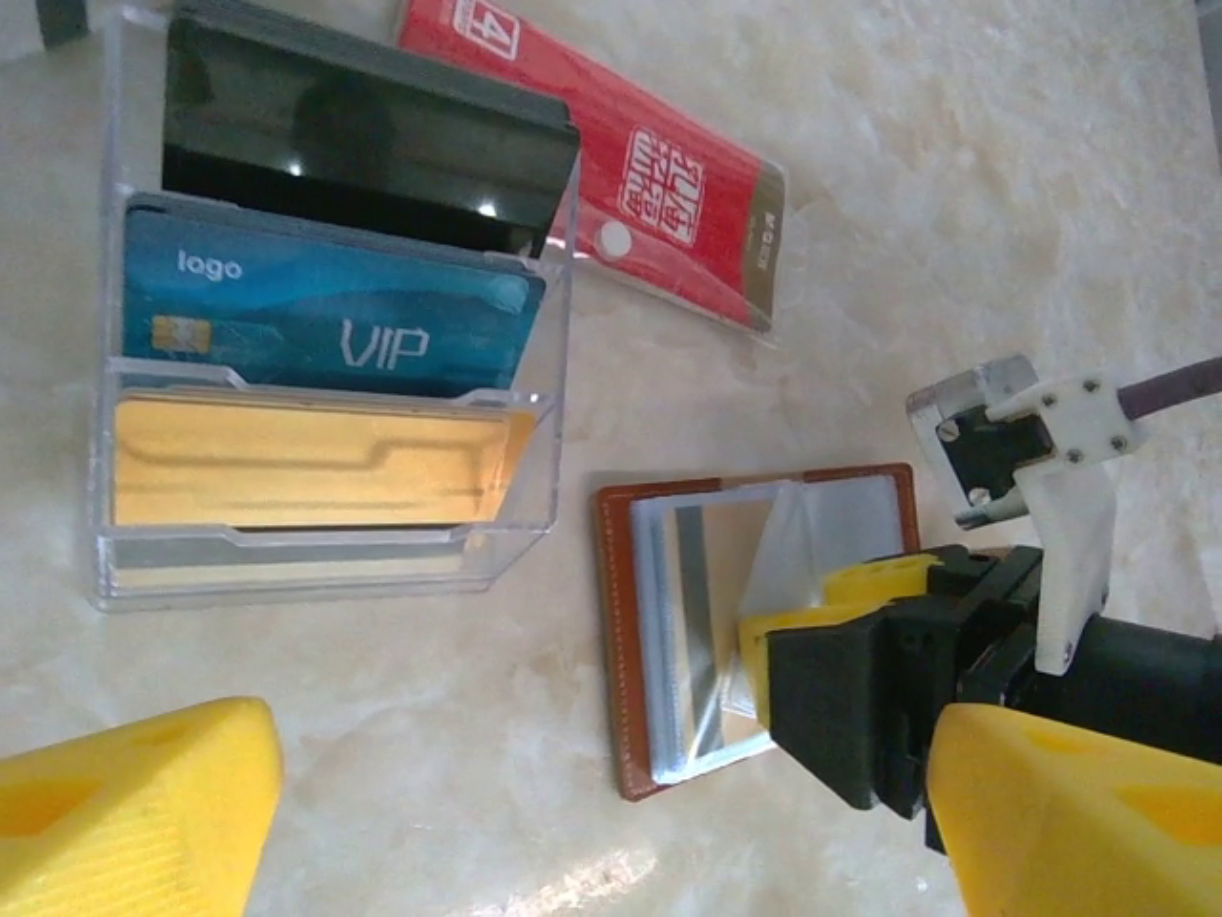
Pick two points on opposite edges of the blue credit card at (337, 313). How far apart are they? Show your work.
True span ≈ 9.0 cm
Endpoints: (122, 273), (523, 349)
Apparent span = sqrt((523 - 122)^2 + (349 - 273)^2) = 408 px
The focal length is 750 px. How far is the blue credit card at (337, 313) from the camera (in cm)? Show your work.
Distance from the camera = focal length * true span / apparent span = 750 * 9.0 / 408 = 16.5 cm
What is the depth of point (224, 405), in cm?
15.7
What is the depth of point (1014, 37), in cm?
44.4
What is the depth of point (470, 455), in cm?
19.2
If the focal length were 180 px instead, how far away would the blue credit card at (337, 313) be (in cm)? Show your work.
Distance from the camera = focal length * true span / apparent span = 180 * 9.0 / 408 = 4.0 cm
